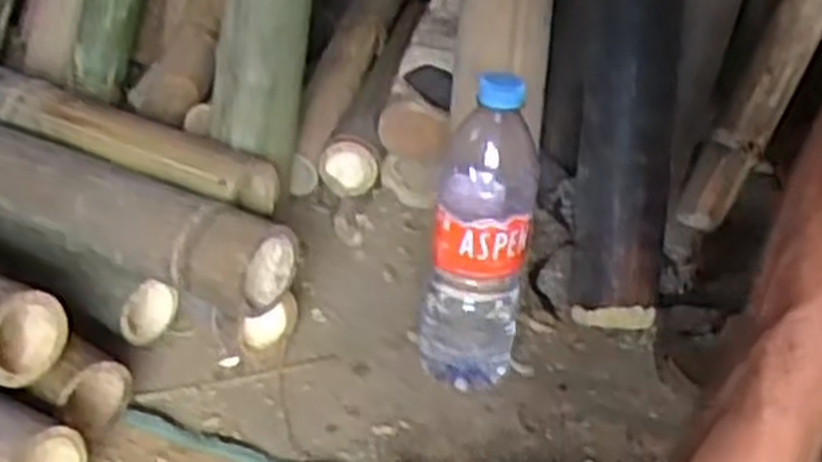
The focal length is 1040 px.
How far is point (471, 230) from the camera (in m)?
0.71
